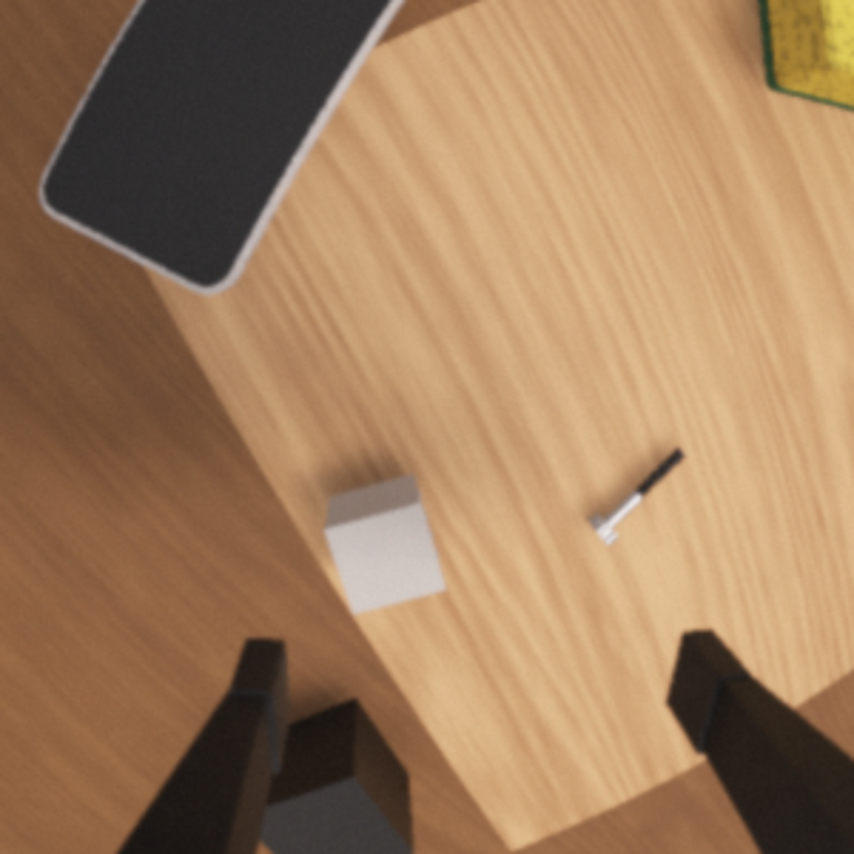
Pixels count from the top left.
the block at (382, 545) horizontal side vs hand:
Left.
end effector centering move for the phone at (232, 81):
Left: 6.5 cm and up: 13.8 cm.
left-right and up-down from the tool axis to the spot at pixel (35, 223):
Left: 13.2 cm and up: 10.0 cm.
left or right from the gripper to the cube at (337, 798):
Left.
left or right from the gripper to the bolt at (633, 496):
Right.
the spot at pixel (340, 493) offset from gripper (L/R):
Left: 3.4 cm.
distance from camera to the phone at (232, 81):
17.3 cm.
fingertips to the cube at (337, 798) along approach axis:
4.7 cm.
